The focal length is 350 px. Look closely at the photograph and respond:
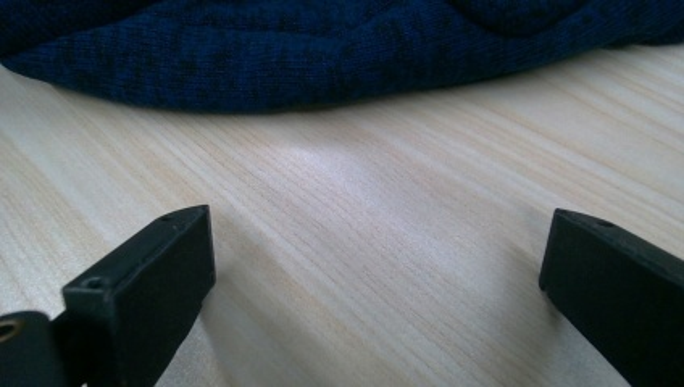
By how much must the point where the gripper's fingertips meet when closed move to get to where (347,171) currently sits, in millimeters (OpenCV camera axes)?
(-7, -14, 5)

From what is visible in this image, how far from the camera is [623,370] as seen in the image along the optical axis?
6.5 centimetres

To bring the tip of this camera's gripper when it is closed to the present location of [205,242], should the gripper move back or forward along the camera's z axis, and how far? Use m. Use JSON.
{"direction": "back", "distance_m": 0.034}

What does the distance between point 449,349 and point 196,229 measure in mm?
71

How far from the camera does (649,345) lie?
60 mm

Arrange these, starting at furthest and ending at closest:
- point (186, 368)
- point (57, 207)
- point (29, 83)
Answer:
1. point (29, 83)
2. point (57, 207)
3. point (186, 368)

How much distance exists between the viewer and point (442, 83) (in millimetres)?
132

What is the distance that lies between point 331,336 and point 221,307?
0.03 m

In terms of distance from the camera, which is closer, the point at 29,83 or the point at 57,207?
the point at 57,207

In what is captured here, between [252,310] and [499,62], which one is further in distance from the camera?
[499,62]

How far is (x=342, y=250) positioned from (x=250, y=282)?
0.03 meters

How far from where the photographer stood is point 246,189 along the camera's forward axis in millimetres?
115

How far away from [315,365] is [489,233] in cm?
6.4

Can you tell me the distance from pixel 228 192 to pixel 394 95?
0.229 feet

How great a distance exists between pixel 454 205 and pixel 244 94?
0.08 meters

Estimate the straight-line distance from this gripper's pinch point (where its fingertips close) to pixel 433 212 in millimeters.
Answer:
20

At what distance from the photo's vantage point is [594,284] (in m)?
0.07

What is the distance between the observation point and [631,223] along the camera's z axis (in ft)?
0.36

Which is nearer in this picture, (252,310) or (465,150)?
(252,310)

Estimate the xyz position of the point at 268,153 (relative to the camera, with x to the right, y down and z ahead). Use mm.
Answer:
(-25, -13, 121)

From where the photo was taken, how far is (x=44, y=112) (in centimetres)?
13.0

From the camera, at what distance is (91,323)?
1.95 inches

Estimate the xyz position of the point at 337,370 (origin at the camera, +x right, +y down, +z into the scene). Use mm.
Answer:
(-1, 46, 91)

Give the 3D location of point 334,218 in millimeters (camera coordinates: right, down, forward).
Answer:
(-2, 8, 110)

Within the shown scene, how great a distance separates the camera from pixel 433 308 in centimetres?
9.8

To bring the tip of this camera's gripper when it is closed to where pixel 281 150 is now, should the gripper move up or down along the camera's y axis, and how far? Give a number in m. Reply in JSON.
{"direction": "up", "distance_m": 0.021}

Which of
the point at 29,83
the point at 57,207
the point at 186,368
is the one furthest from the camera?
the point at 29,83
